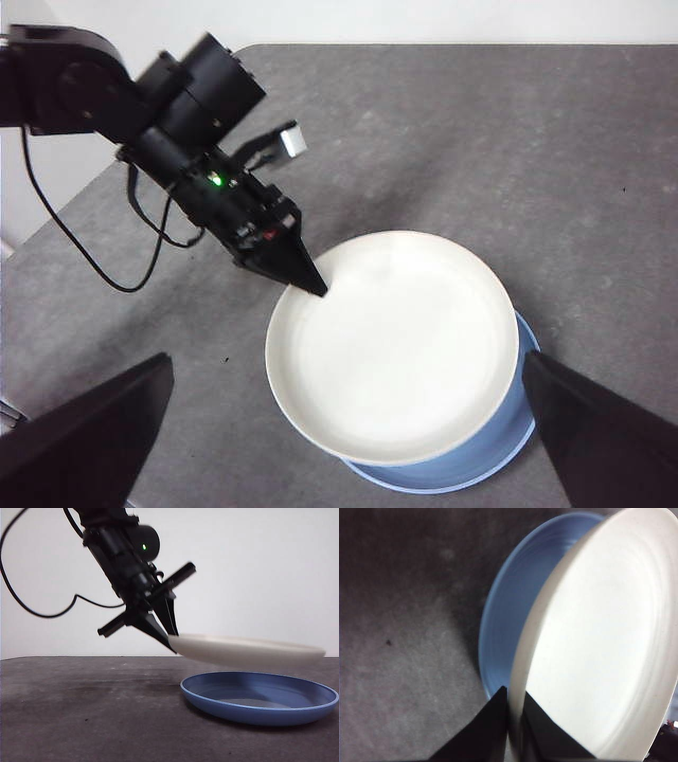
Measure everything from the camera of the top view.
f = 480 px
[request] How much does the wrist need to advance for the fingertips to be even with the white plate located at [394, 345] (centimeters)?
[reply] 23.2 centimeters.
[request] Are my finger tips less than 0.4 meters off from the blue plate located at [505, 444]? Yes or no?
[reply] Yes.
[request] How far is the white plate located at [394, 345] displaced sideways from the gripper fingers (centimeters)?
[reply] Right by 3.8 centimeters.
